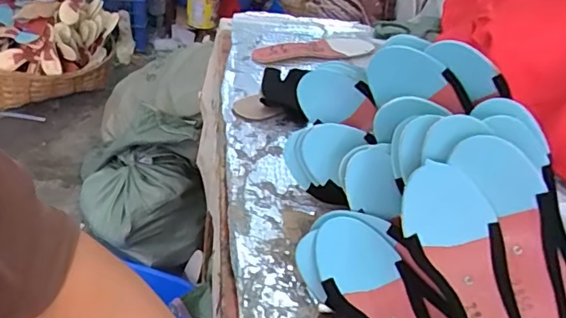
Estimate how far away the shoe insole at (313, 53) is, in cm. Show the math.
Opposite edges: (251, 55), (375, 46)
Actual size ~ 21.1 cm
Size in pixels = sqrt((375 - 251)**2 + (55 - 46)**2) = 124 px
Focal length ~ 510 px
Depth = focal length * actual size / size in pixels = 510 * 21.1 / 124 = 86.8 cm
